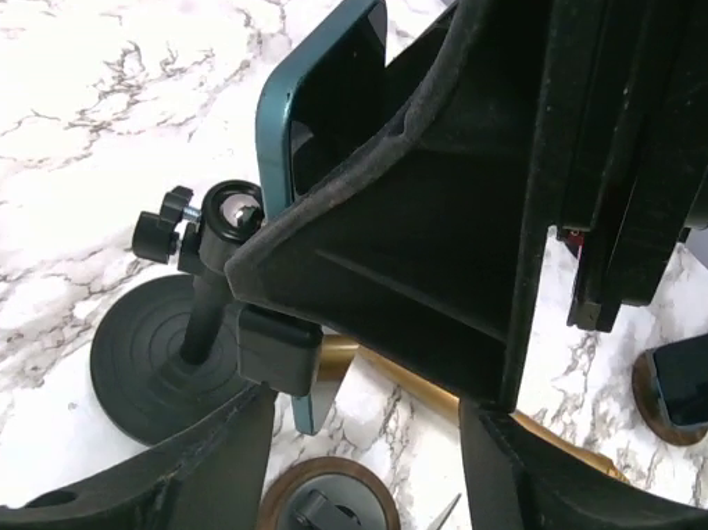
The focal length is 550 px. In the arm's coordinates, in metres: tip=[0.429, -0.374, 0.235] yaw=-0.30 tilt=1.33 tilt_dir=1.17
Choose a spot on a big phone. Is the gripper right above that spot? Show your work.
Big phone: at (321, 103)
Where the gripper would land: (364, 401)
Error right in the picture ≈ -0.028 m
Error up in the picture ≈ 0.057 m
Picture right, in the arm's axes = (cos(yaw), sin(yaw)) = (cos(-0.30), sin(-0.30)) = (0.955, -0.296)
Picture up, in the arm's axes = (-sin(yaw), cos(yaw)) = (0.296, 0.955)
Move = error right × picture right + error up × picture up = -0.028 × (0.955, -0.296) + 0.057 × (0.296, 0.955) = (-0.010, 0.063) m
New position = tip + move = (0.429, -0.374) + (-0.010, 0.063) = (0.419, -0.311) m
Distance to move = √((-0.010)² + 0.063²) = 0.064 m
Lined up (within 0.02 m)? 0.064 ≥ 0.02, so no
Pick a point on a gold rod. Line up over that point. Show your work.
Gold rod: at (339, 350)
Where the gripper would land: (364, 401)
Error right in the picture ≈ 0.001 m
Error up in the picture ≈ 0.027 m
Picture right, in the arm's axes = (cos(yaw), sin(yaw)) = (cos(-0.30), sin(-0.30)) = (0.955, -0.296)
Picture up, in the arm's axes = (-sin(yaw), cos(yaw)) = (0.296, 0.955)
Move = error right × picture right + error up × picture up = 0.001 × (0.955, -0.296) + 0.027 × (0.296, 0.955) = (0.009, 0.025) m
New position = tip + move = (0.429, -0.374) + (0.009, 0.025) = (0.438, -0.349) m
Distance to move = √(0.009² + 0.025²) = 0.027 m
Lined up before moving (within 0.02 m)? 0.027 ≥ 0.02, so no
